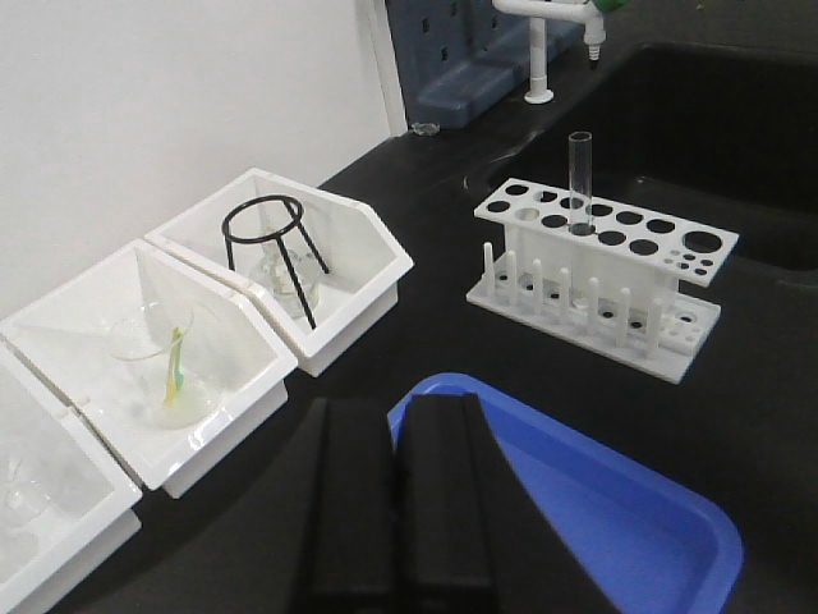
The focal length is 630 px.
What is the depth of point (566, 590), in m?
0.07
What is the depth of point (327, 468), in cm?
9.4
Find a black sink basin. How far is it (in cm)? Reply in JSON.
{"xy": [706, 131], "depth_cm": 101.9}
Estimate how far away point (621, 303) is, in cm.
56.0
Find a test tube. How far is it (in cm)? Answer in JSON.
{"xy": [580, 218], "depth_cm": 57.9}
